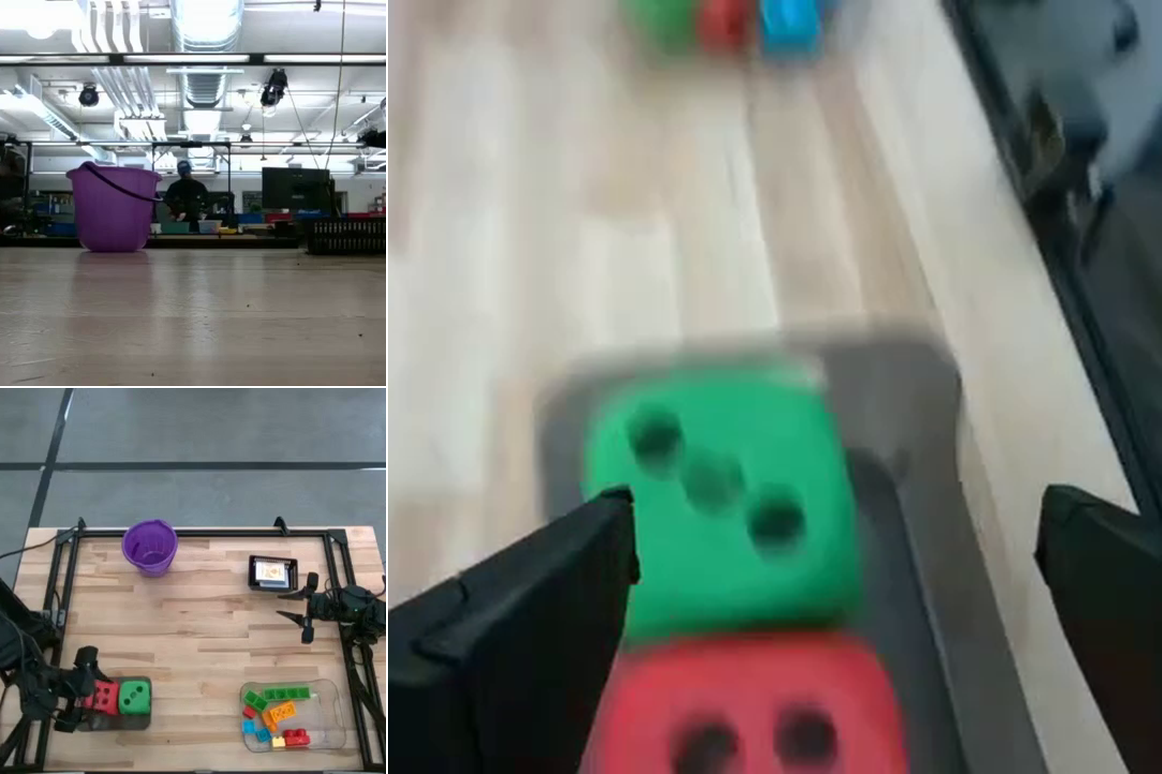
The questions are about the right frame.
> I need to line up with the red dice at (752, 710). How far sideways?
Left 1.7 cm.
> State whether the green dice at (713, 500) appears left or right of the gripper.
Left.
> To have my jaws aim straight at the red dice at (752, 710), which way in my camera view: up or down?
Down.
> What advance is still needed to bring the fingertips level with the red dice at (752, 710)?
4.3 cm.
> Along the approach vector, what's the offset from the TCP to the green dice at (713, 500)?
8.0 cm.
